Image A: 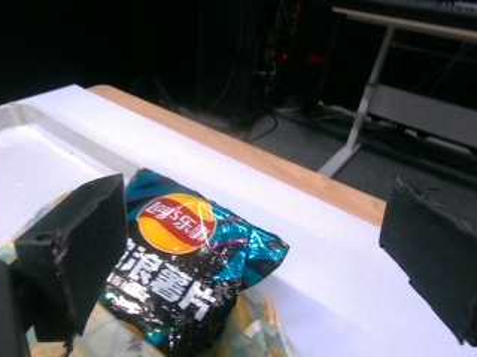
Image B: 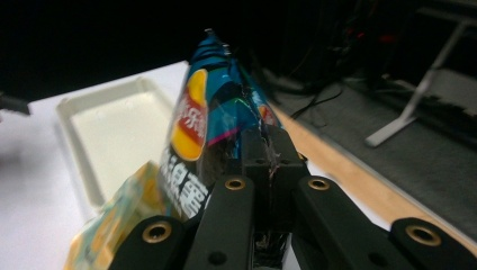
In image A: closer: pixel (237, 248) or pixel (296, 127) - pixel (237, 248)
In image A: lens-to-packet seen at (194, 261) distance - 23.4 cm
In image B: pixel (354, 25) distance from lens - 171.3 cm
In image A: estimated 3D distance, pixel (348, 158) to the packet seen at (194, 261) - 155.9 cm
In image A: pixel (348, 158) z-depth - 167.0 cm
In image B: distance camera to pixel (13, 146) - 46.4 cm
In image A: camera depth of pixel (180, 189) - 27.4 cm
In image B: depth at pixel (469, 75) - 124.1 cm
